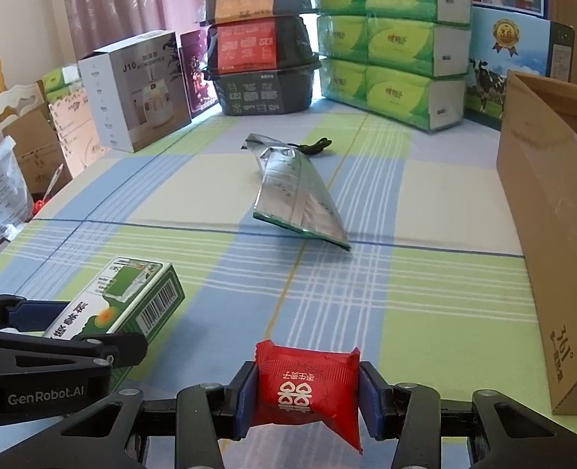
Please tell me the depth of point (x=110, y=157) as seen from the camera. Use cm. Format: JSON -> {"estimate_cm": 57.7}
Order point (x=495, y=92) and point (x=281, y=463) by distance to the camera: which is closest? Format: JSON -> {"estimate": "point (x=281, y=463)"}
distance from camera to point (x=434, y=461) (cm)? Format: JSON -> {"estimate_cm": 5.5}
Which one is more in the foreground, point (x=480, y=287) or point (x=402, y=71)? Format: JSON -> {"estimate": "point (x=480, y=287)"}
